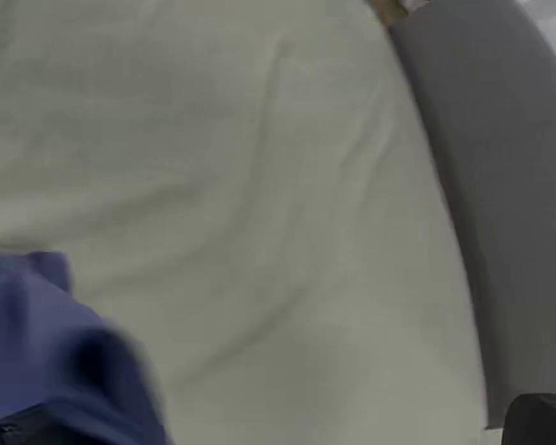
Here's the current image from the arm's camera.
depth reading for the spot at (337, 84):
63 cm
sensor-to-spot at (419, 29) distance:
117 cm
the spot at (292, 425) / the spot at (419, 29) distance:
137 cm
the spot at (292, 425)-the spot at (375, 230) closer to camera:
the spot at (292, 425)
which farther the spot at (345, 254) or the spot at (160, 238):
the spot at (345, 254)
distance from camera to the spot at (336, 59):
68 cm
